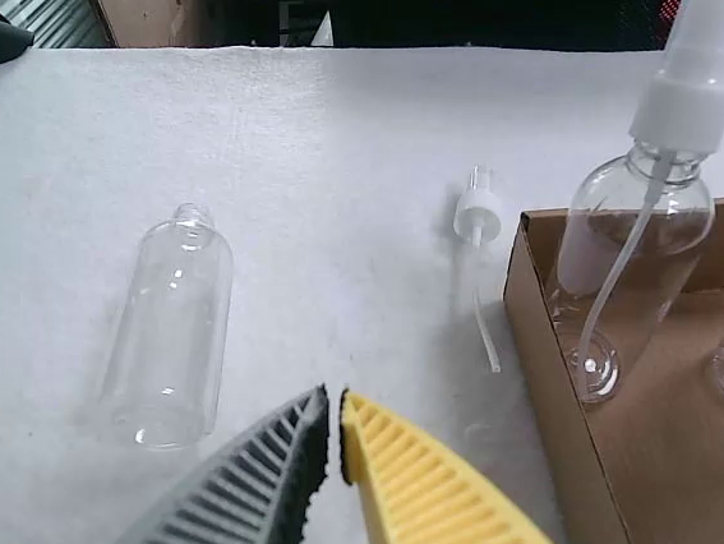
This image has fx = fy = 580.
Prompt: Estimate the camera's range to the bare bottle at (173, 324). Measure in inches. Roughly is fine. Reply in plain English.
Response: From the lens, the bare bottle at (173, 324) is about 10 inches away.

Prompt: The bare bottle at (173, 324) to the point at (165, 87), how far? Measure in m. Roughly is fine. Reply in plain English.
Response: The real-world distance between the bare bottle at (173, 324) and the point at (165, 87) is approximately 0.22 metres.

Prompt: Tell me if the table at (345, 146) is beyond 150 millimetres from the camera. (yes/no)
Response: Yes.

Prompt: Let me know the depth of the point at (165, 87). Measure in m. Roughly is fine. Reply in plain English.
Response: Measured from the camera, the point at (165, 87) is 0.41 metres away.

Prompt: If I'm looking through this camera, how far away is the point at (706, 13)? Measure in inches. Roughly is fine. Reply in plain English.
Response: The point at (706, 13) appears at a camera distance of 5 inches.

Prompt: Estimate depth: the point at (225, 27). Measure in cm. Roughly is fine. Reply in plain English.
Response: The distance between the lens and the point at (225, 27) is 143 centimetres.

